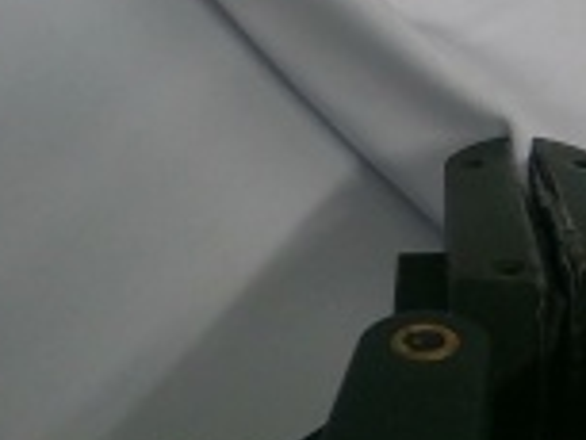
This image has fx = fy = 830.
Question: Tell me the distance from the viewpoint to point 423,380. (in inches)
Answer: 3 in

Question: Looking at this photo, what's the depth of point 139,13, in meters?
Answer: 0.12 m

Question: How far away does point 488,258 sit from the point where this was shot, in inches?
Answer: 3 in

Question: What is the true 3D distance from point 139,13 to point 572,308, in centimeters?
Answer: 7 cm

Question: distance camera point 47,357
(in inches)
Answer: 4 in

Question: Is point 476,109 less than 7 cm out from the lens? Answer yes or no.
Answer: no

